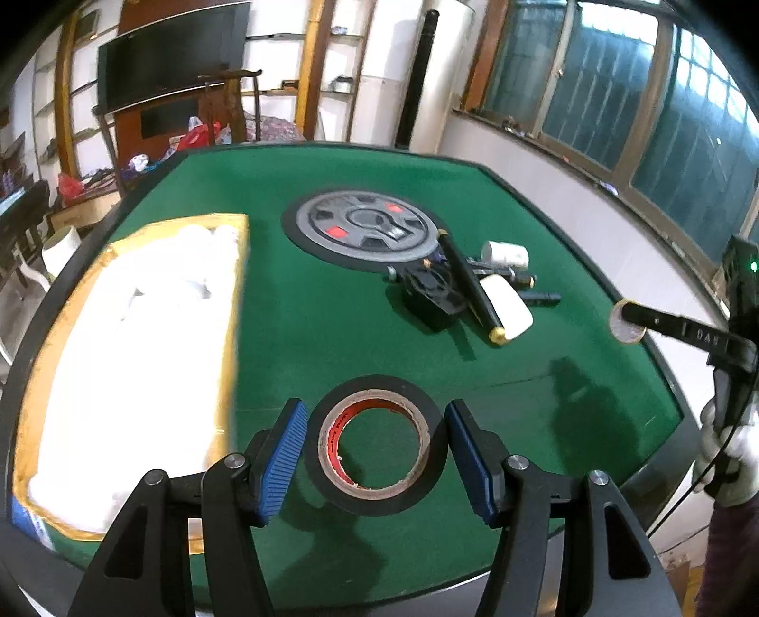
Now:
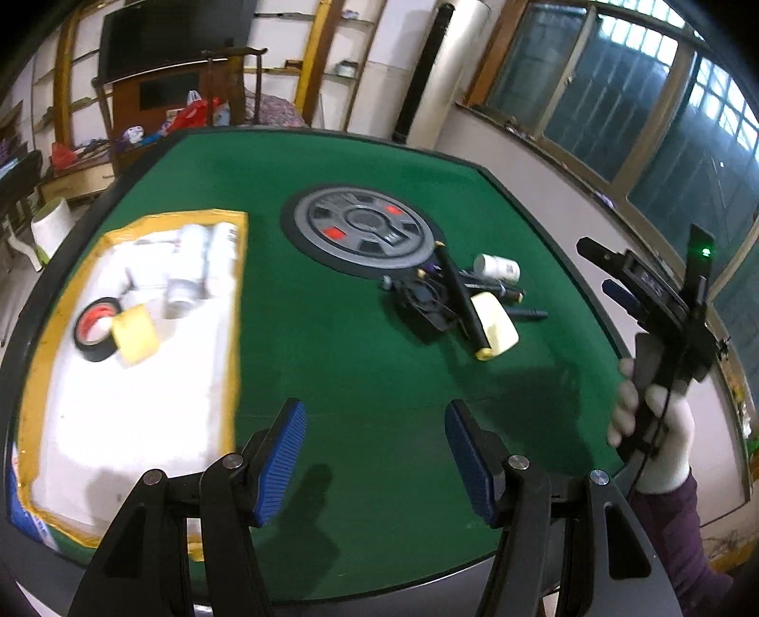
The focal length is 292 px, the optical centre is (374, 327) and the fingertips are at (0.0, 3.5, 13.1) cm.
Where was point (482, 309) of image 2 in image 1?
[491, 291]
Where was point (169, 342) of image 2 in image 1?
[171, 339]
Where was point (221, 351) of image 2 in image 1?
[223, 346]
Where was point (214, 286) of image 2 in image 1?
[216, 285]
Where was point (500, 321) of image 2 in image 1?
[511, 301]
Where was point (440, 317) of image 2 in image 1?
[449, 302]
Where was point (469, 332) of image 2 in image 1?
[480, 314]
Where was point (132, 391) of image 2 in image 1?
[133, 388]
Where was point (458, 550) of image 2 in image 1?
[477, 554]
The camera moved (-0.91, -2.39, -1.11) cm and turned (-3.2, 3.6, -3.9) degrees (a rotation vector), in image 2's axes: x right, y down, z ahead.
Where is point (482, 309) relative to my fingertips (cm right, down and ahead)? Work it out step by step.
Match in image 1: (491, 291)
Lens distortion: small
Without the rotation = (491, 291) rotated by (3.2, -3.6, 3.9) degrees = (474, 283)
Shift in y = 283 − 309 = -26 px
Pixels from centre = 283 − 327 = -44 px
Depth = (focal length × move down − pixels from centre × move ahead) ÷ shift = (292 × (-2.39) − (-44) × (-1.11)) ÷ (-26) = (-697.88 − 48.84) ÷ (-26) = -746.72 ÷ (-26) = 28.7 cm
Right of the camera ≈ 11.1 cm
Down from the camera ≈ -1.9 cm
Offset = (right, down, depth) − fingertips = (11.1, -1.9, 28.7) − (0.0, 3.5, 13.1) = (11.1, -5.4, 15.6) cm
Between the fingers? no
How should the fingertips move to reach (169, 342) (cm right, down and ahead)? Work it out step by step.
Match in image 1: (171, 339)
Lens distortion: too large to triangulate
Estimated depth ≈ 19.8 cm
Right of the camera ≈ -17.0 cm
Down from the camera ≈ 1.2 cm
Offset = (right, down, depth) − fingertips = (-17.0, 1.2, 19.8) − (0.0, 3.5, 13.1) = (-17.0, -2.3, 6.7) cm
Between the fingers? no
